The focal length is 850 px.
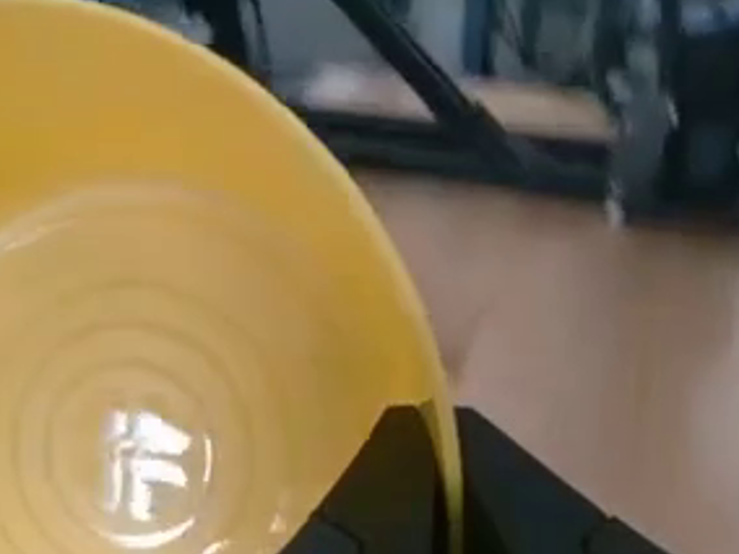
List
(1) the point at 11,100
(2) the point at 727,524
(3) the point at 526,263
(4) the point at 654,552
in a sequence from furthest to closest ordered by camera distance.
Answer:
(3) the point at 526,263 → (2) the point at 727,524 → (1) the point at 11,100 → (4) the point at 654,552

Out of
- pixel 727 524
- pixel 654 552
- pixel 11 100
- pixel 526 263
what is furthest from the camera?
pixel 526 263

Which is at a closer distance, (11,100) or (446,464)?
(446,464)

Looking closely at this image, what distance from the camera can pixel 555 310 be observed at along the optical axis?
517 mm

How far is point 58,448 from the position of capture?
0.136 meters

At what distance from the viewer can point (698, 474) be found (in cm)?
40.2

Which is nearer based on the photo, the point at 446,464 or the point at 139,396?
the point at 446,464

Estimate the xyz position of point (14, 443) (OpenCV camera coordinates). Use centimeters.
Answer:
(-5.9, 2.8, 13.7)

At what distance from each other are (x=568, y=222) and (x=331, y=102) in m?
0.235

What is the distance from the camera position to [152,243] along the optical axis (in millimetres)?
133

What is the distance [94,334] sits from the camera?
0.443 ft

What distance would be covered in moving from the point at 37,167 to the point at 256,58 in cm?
58.5

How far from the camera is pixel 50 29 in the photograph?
0.108 m

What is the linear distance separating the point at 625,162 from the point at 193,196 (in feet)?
1.682

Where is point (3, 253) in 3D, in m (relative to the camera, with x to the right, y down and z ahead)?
(-0.060, -0.004, 0.136)

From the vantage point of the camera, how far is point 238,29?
666 millimetres

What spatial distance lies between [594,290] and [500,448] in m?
0.461

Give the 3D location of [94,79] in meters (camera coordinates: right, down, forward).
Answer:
(-0.037, -0.027, 0.115)

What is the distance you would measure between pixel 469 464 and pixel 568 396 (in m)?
0.378

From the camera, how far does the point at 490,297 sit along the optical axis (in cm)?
52.9

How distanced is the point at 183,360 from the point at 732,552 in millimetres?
314

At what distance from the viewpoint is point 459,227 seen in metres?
0.601

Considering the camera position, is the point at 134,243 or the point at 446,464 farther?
the point at 134,243
